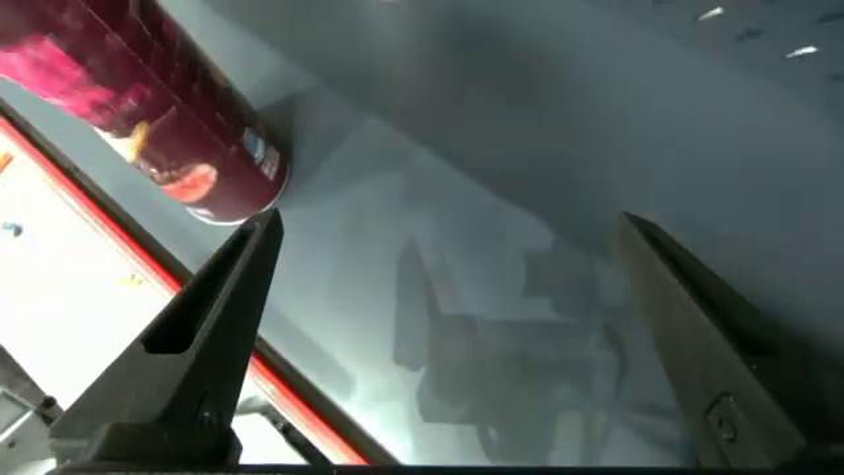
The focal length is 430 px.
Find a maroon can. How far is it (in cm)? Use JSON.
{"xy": [100, 54], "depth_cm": 14.0}
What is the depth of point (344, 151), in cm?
26.8
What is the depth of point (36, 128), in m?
0.29
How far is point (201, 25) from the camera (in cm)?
32.1
